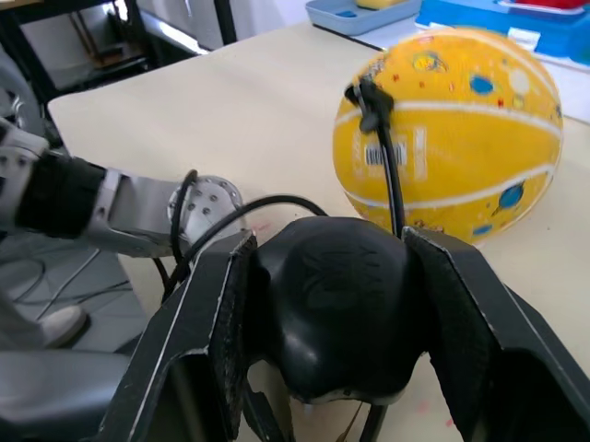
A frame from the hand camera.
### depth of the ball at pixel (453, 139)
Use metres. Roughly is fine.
Roughly 0.22 m.

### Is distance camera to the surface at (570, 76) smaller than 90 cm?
yes

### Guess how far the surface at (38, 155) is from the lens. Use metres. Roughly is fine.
The depth is 0.24 m.

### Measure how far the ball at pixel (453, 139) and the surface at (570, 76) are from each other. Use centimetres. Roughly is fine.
About 32 cm apart.

